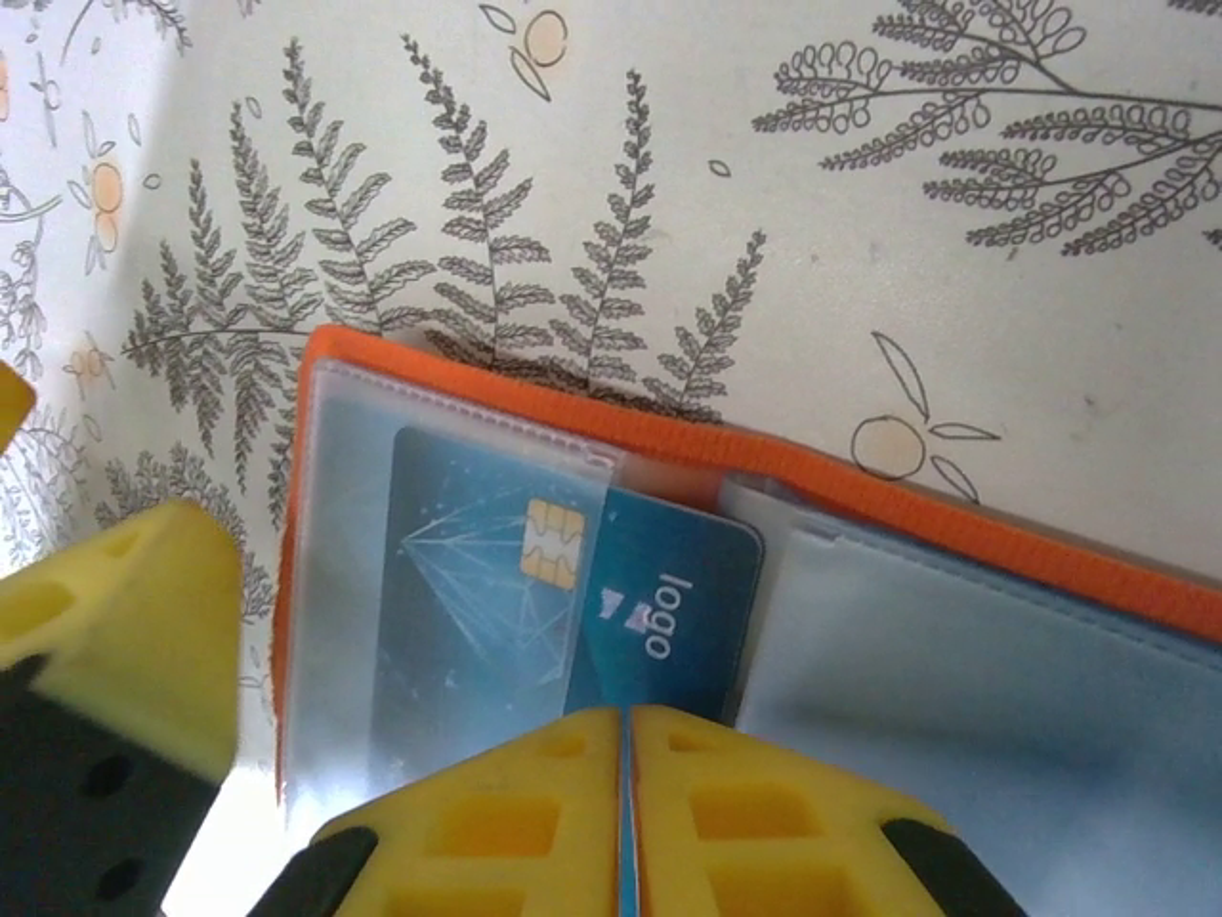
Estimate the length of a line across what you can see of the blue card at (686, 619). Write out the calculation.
True span ≈ 2.2 cm
Endpoints: (585, 597), (744, 632)
Apparent span = √((744 - 585)² + (632 - 597)²) = 163 px
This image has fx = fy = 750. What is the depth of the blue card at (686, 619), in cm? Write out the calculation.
Depth = focal length · true span / apparent span = 750 · 2.2 / 163 = 10.1 cm
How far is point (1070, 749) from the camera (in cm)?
7.9
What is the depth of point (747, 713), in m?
0.096
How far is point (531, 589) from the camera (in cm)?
10.8
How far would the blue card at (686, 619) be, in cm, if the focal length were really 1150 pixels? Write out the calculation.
Depth = focal length · true span / apparent span = 1150 · 2.2 / 163 = 15.5 cm
